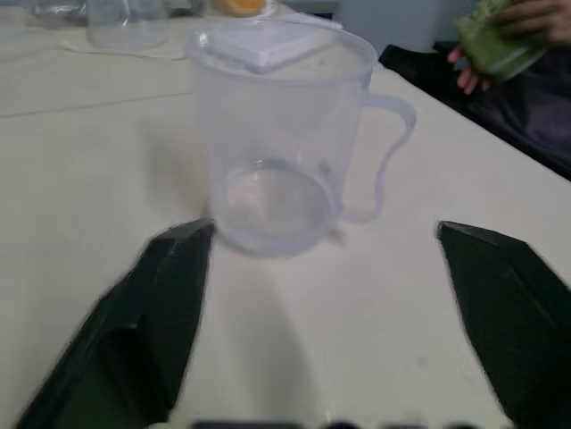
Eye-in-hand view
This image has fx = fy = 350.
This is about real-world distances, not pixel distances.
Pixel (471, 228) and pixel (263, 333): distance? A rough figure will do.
That's roughly 113 millimeters.

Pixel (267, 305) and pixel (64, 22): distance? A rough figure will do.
That's roughly 468 millimeters.

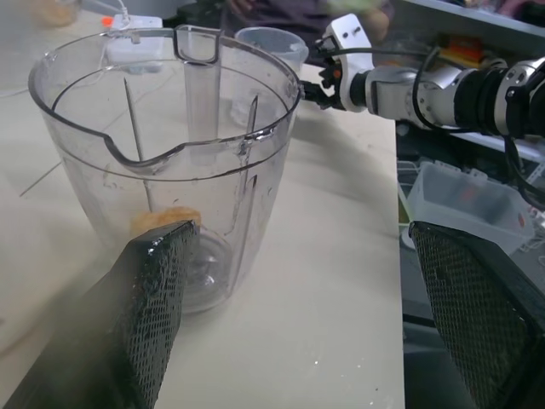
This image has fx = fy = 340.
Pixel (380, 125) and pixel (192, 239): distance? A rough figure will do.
That's roughly 505 millimeters.

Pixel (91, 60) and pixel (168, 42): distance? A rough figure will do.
That's roughly 49 millimeters.

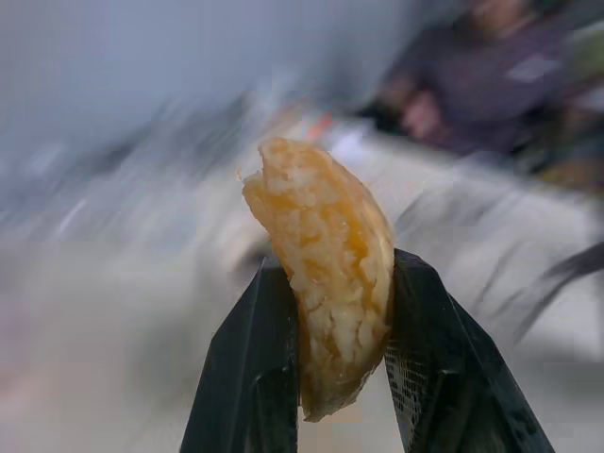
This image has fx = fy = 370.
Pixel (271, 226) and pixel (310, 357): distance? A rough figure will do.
That's roughly 27 millimeters.

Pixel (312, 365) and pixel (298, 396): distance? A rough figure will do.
That's roughly 6 millimeters.

